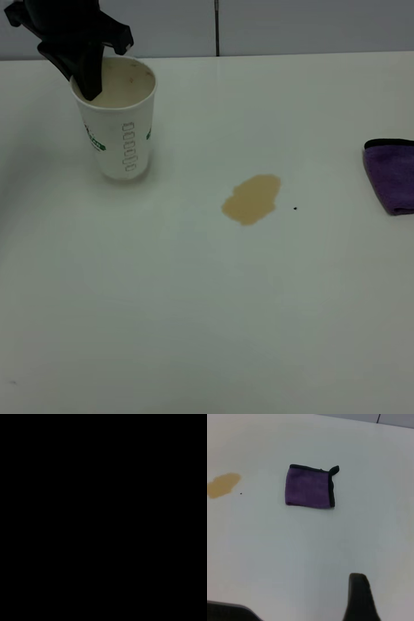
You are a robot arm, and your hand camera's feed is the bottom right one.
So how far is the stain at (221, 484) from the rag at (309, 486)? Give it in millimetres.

around 201 millimetres

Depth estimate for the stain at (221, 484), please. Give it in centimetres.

around 60.6 centimetres

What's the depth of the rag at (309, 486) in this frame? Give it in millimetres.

around 608 millimetres

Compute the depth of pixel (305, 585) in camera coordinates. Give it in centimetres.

around 48.7 centimetres

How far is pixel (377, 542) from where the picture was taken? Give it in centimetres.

around 55.1 centimetres

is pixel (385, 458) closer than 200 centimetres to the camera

yes

